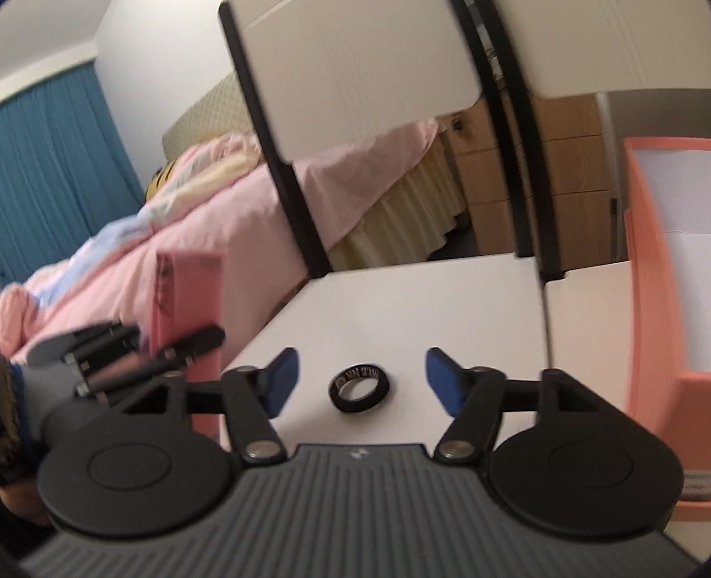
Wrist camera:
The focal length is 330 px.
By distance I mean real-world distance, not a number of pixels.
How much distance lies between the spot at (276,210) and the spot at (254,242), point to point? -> 6.9 centimeters
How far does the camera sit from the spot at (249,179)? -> 58.0 centimeters
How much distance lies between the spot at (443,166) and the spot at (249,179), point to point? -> 68.1 centimeters
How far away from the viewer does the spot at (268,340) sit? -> 41.7 centimeters
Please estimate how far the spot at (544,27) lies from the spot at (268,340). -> 48.5 centimeters
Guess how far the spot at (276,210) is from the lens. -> 51.2 centimeters
